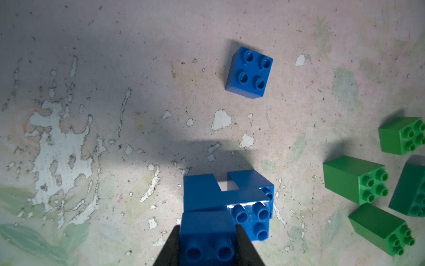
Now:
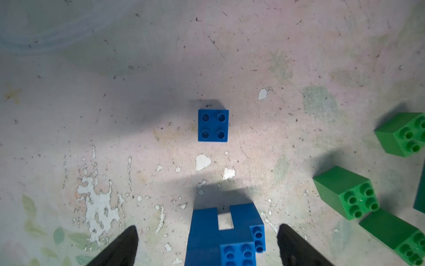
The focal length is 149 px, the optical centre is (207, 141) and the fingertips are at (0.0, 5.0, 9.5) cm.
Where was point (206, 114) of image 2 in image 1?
[251, 53]
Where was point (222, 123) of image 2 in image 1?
[265, 70]
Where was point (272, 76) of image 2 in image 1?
[313, 44]
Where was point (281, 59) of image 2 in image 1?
[325, 29]
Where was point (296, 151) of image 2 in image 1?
[316, 132]
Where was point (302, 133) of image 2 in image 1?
[324, 114]
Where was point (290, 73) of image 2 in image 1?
[329, 47]
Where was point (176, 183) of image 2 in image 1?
[184, 139]
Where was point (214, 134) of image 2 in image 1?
[253, 82]
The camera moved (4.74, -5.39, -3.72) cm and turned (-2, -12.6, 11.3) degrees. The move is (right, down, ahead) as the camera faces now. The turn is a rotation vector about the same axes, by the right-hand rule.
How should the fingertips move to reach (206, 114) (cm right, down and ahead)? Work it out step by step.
Match in image 1: (251, 53)
Lens distortion: small
Corrected for the turn = (251, 53) rotated by (2, 12.6, -11.3) degrees = (270, 27)
Parallax in y = 27 - 114 = -87 px
Pixels from centre = 27 - 141 = -114 px
Depth = (focal length × move down - pixels from centre × move ahead) / parallax = (149 × (-5.39) - (-114) × (-3.72)) / (-87) = (-803.11 - 424.08) / (-87) = -1227.19 / (-87) = 14.1 cm
Right of the camera ≈ -0.1 cm
Down from the camera ≈ -2.4 cm
From the fingertips = (right, down, depth) - fingertips = (-0.1, -2.4, 14.1) - (0.0, 5.0, 9.5) = (-0.1, -7.4, 4.6) cm
Between the fingers? no
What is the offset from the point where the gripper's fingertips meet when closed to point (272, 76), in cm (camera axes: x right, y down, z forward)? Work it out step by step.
Match in image 1: (313, 44)
Lens distortion: small
Corrected for the turn = (313, 44) rotated by (2, 12.6, -11.3) degrees = (348, -12)
Parallax in y = -12 - 76 = -88 px
Pixels from centre = -12 - 141 = -153 px
Depth = (focal length × move down - pixels from centre × move ahead) / parallax = (149 × (-5.39) - (-153) × (-3.72)) / (-88) = (-803.11 - 569.16) / (-88) = -1372.27 / (-88) = 15.6 cm
Right of the camera ≈ 6.8 cm
Down from the camera ≈ -6.4 cm
From the fingertips = (right, down, depth) - fingertips = (6.8, -6.4, 15.6) - (0.0, 5.0, 9.5) = (6.8, -11.4, 6.1) cm
Between the fingers? no
